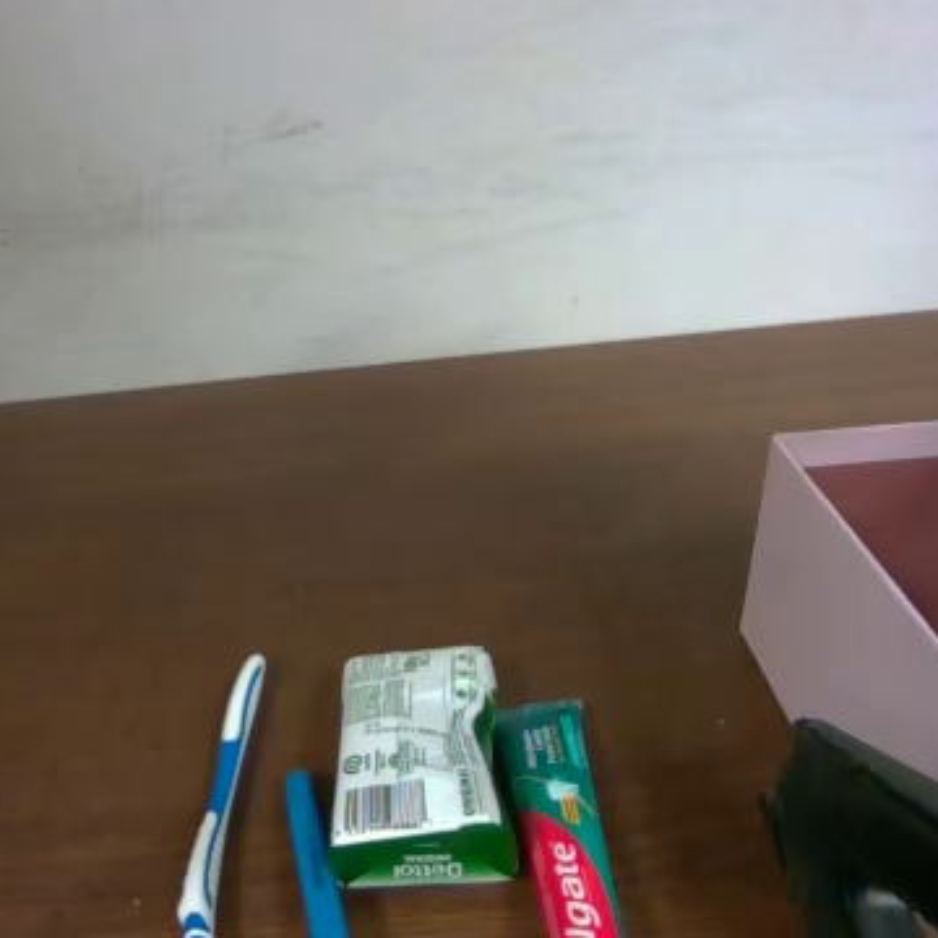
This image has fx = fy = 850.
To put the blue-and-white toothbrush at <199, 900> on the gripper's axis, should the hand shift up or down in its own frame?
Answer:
Down.
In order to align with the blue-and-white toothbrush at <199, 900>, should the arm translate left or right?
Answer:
Left.
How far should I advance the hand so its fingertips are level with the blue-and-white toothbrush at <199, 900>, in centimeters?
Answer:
10.1 centimeters.
